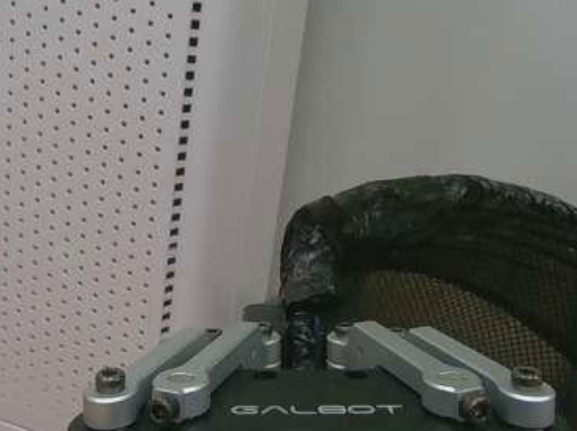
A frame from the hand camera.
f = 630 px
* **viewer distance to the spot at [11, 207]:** 22.6 inches
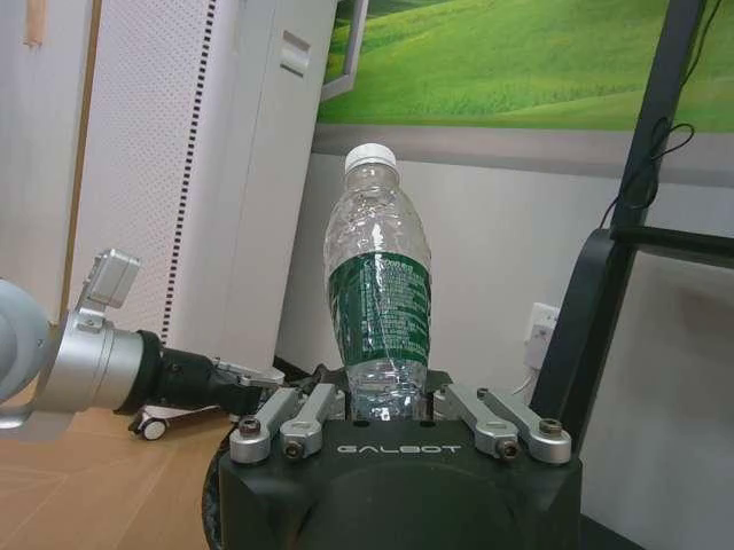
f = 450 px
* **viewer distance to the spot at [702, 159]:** 28.1 inches
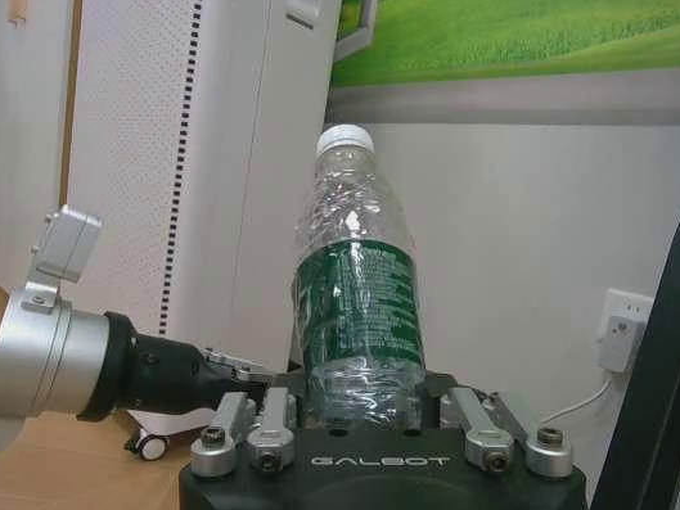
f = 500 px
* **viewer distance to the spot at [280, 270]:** 38.3 inches
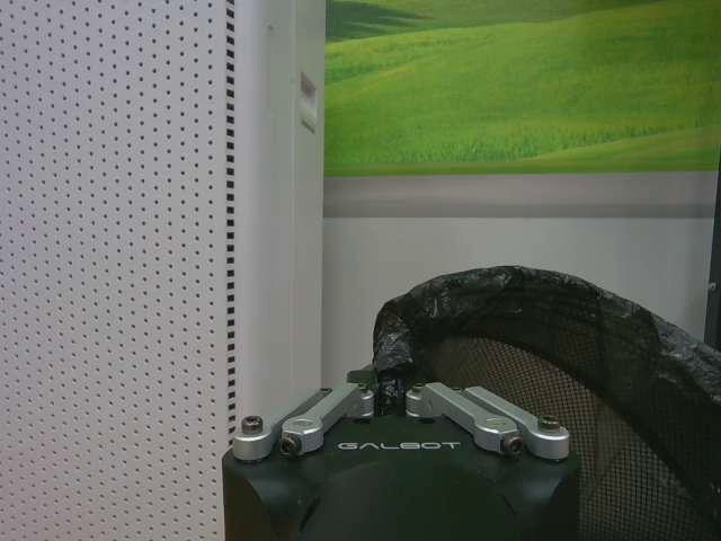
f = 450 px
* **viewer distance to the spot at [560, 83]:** 32.5 inches
